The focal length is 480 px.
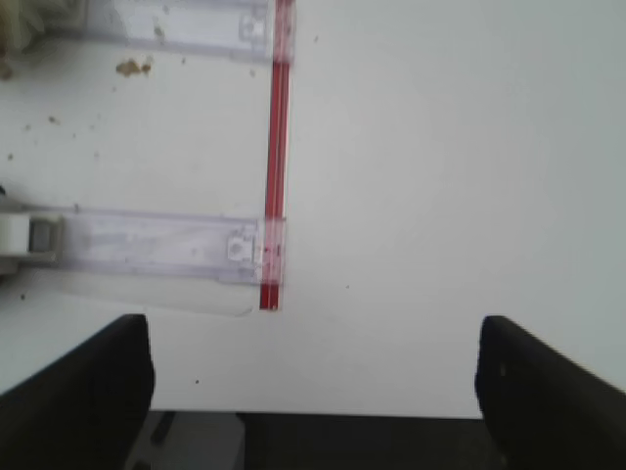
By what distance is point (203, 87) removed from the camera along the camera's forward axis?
27.7 cm

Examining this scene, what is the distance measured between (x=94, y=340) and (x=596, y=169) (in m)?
0.304

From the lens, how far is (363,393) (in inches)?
10.68

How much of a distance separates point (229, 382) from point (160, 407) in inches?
1.49

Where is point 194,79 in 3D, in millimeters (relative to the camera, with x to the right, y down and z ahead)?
(-70, -81, 276)

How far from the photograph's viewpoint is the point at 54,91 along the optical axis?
0.266m

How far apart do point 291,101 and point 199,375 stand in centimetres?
16.4

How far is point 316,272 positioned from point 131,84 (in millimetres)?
149

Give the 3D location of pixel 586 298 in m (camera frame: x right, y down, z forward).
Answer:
(0.165, 0.047, 0.293)

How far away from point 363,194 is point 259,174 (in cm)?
6.2

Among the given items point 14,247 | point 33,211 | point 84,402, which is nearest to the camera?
point 84,402

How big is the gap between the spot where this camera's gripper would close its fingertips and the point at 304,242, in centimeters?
15.7

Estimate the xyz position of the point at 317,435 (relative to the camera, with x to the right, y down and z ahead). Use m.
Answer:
(0.001, 0.125, 0.280)

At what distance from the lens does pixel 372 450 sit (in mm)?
285

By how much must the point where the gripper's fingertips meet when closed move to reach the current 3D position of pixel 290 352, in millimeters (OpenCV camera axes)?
(-14, 41, 149)

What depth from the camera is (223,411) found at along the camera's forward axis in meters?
0.266

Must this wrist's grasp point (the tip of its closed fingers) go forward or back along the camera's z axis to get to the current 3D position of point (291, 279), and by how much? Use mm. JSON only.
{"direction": "forward", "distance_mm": 152}

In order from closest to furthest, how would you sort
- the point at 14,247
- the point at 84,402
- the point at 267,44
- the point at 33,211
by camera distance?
1. the point at 84,402
2. the point at 14,247
3. the point at 33,211
4. the point at 267,44

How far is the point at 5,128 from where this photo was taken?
0.854 ft

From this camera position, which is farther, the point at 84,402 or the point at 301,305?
the point at 301,305

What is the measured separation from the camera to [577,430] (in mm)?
78

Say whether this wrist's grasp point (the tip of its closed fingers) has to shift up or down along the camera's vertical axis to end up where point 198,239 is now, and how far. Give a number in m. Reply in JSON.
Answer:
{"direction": "up", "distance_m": 0.022}

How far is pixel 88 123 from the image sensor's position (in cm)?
26.6

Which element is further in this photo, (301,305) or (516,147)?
(516,147)

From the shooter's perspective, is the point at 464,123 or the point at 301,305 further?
the point at 464,123

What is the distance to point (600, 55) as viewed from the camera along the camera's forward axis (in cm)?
31.1

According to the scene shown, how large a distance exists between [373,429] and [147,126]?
0.219m
